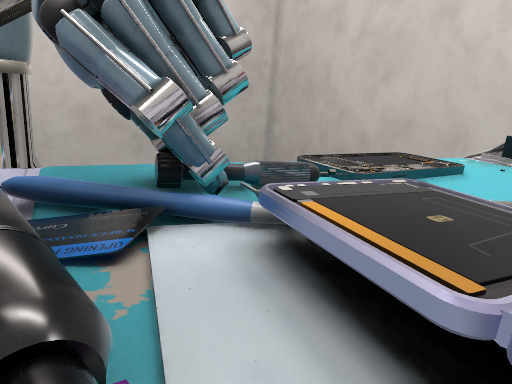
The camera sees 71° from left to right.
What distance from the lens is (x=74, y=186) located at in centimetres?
15.1

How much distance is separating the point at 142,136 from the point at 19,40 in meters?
2.03

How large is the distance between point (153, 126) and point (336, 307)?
0.304ft

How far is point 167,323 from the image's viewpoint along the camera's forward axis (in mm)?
80

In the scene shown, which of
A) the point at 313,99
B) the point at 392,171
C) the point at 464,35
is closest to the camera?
the point at 392,171

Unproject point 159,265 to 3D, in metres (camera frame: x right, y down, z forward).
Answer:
(-0.029, 0.022, 0.106)

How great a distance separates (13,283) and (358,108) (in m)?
2.21

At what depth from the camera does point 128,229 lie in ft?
0.40

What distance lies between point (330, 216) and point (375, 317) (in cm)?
2.8

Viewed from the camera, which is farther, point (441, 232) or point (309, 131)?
point (309, 131)

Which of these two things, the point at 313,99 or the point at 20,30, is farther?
the point at 313,99

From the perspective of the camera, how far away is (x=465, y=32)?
1.53 m

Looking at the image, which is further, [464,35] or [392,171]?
[464,35]

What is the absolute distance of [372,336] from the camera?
3.20 inches

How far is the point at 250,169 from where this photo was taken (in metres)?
0.21

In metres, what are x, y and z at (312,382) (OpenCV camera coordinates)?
(0.010, 0.035, 0.067)

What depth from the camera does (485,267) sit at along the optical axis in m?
0.07

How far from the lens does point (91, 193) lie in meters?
0.15

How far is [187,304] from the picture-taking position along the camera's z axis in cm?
8.8

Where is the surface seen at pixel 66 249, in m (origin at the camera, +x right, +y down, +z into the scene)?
(-0.059, 0.018, 0.112)

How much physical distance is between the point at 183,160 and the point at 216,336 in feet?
0.31

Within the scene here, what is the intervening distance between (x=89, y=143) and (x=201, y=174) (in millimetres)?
2497

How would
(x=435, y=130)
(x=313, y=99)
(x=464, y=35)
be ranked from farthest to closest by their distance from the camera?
1. (x=313, y=99)
2. (x=435, y=130)
3. (x=464, y=35)
